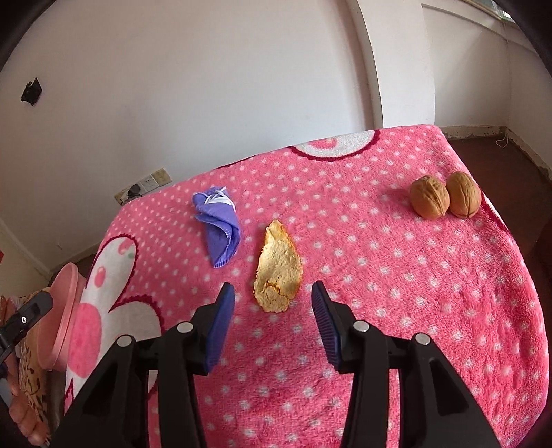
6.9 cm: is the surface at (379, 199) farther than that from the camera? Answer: yes
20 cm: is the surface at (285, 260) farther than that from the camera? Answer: no
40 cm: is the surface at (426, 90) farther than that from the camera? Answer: yes
